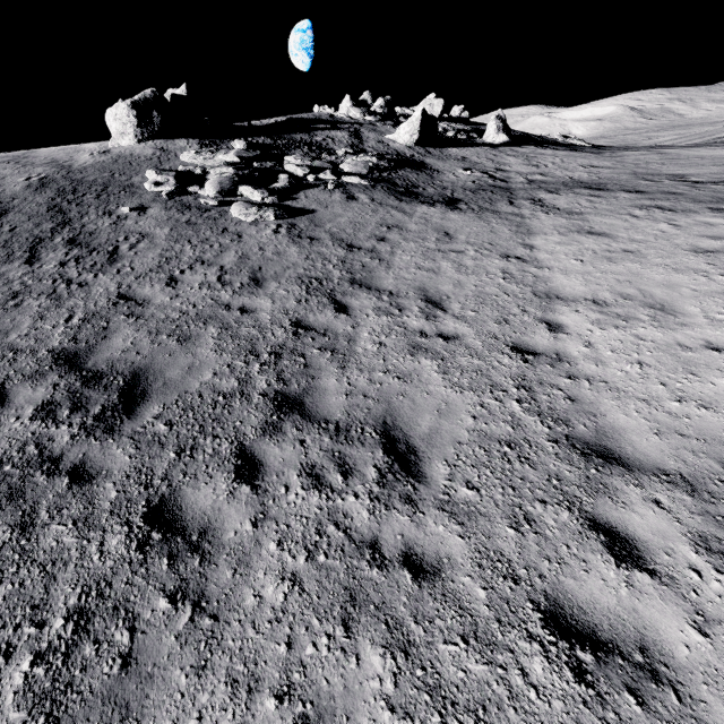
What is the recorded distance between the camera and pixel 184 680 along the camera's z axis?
2.95 meters

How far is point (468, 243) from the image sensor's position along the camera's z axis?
1025 cm

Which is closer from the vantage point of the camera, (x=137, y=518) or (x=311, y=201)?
(x=137, y=518)

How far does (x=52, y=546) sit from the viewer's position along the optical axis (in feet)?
12.4

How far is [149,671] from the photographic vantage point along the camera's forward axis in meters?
2.99

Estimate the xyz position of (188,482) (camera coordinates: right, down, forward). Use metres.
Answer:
(-2.11, 1.46, 4.39)

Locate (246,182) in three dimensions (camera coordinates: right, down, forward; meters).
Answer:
(-4.55, -7.04, 14.22)

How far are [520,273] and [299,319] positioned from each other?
5351 mm

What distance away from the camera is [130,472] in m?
4.49

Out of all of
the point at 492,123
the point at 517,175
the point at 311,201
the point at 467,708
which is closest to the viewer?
the point at 467,708

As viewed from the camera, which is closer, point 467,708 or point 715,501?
point 467,708

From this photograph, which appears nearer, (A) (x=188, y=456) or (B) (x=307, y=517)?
(B) (x=307, y=517)

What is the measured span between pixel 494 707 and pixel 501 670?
248mm

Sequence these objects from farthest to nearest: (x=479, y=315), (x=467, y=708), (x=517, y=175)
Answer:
1. (x=517, y=175)
2. (x=479, y=315)
3. (x=467, y=708)

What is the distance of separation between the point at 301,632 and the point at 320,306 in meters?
5.84

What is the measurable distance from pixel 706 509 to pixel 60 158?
24.2 m

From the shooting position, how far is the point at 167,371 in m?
6.04

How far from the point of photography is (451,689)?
282 centimetres

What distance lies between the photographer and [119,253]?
973 cm

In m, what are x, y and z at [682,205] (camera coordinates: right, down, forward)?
(9.83, -4.80, 11.09)

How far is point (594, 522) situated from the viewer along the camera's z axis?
380 cm

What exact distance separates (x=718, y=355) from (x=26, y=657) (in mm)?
8988

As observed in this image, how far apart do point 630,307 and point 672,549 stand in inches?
192
